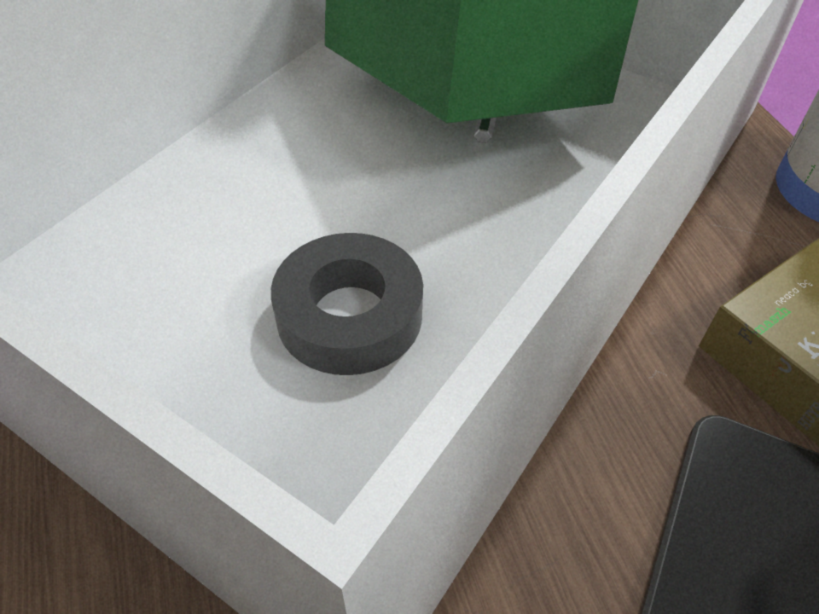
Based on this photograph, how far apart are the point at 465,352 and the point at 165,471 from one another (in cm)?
17.1

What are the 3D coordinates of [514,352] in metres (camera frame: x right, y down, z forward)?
(0.024, 0.010, 0.160)

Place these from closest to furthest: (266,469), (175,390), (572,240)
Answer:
(572,240) < (266,469) < (175,390)

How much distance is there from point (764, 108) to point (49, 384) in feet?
1.352

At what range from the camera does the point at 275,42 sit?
42.2 centimetres

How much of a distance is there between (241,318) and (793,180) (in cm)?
28.3

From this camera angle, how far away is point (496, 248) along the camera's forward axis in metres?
0.342

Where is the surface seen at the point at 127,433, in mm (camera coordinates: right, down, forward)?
(-59, 26, 148)

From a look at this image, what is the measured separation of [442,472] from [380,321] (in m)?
0.141

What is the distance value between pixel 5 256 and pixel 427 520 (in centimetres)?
26.8

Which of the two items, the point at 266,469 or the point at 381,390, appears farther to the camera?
the point at 381,390

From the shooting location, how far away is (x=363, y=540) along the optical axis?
132mm

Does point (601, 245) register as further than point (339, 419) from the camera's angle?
No

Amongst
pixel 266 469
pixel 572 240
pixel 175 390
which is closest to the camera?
pixel 572 240

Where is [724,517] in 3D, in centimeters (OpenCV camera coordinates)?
(11.2, 7.4, 25.3)

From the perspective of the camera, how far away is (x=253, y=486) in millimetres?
139

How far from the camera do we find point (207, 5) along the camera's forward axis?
1.205 ft

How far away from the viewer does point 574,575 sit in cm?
24.8

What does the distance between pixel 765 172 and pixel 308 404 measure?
0.276 metres

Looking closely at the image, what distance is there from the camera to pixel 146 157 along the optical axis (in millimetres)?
379

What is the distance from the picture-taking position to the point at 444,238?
34.6cm

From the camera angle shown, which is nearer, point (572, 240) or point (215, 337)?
point (572, 240)

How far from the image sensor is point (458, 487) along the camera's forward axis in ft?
0.579
